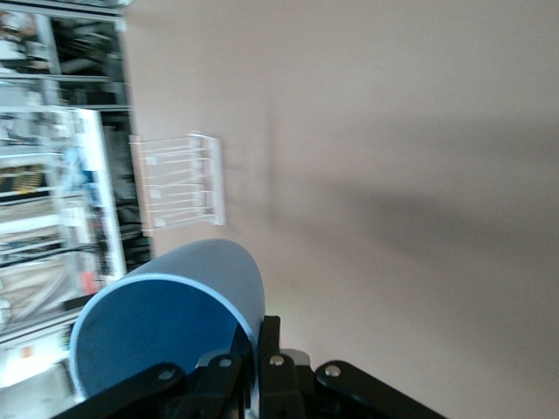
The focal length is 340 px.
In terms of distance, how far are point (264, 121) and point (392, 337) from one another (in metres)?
0.43

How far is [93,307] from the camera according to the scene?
0.473 feet

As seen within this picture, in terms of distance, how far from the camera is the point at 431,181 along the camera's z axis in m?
0.39

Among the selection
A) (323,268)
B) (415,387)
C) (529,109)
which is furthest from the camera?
(323,268)

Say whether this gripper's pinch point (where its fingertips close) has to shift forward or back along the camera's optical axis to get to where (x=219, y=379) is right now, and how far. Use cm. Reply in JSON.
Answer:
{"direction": "back", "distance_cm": 5.7}

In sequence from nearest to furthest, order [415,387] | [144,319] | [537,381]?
1. [144,319]
2. [537,381]
3. [415,387]

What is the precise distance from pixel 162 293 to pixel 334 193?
0.37m

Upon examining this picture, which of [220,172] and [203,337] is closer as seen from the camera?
[203,337]

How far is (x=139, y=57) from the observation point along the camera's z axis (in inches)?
45.85

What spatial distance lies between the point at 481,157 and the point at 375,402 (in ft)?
1.05

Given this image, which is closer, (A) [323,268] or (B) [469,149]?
(B) [469,149]

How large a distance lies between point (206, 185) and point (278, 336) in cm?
80.2

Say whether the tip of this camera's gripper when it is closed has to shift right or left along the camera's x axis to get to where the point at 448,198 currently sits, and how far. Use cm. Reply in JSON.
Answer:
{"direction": "right", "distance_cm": 19.7}

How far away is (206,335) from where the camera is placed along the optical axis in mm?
204

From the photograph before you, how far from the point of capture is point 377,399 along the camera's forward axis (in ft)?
0.31

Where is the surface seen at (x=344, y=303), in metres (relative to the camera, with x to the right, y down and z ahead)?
(0.103, 0.152, 0.556)

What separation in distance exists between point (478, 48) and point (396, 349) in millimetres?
391

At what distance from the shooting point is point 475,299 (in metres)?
0.38

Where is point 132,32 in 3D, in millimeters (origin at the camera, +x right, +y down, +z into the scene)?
(-522, -624, 1171)

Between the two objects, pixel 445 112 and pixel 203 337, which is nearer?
pixel 203 337

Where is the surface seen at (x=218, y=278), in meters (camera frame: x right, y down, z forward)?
(-0.026, 0.028, 0.141)

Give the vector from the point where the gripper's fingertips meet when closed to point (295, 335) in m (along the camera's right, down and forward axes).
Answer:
(0.040, 0.200, 0.538)

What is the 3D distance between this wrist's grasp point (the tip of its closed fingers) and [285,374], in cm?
5.6

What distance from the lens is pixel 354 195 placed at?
48.9 centimetres

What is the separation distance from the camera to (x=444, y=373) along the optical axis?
427 mm

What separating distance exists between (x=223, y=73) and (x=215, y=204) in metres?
0.32

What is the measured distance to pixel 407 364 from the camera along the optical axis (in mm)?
473
